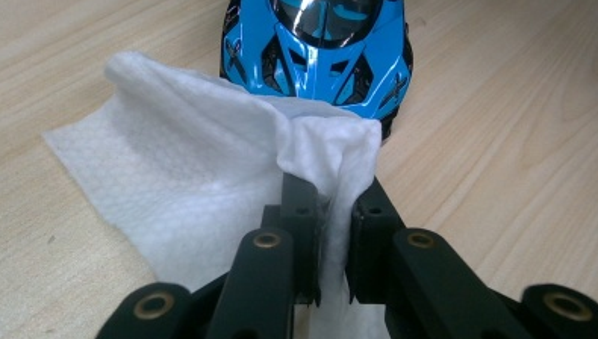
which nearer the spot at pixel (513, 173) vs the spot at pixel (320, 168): the spot at pixel (320, 168)
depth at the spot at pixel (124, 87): 88 millimeters
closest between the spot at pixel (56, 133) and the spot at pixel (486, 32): the spot at pixel (56, 133)
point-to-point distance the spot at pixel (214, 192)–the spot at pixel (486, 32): 162 millimeters
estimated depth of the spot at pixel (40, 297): 89 millimeters
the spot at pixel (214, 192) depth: 92 millimeters
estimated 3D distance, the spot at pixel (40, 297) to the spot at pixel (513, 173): 174 millimeters
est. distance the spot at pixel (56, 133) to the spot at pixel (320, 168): 88 millimeters
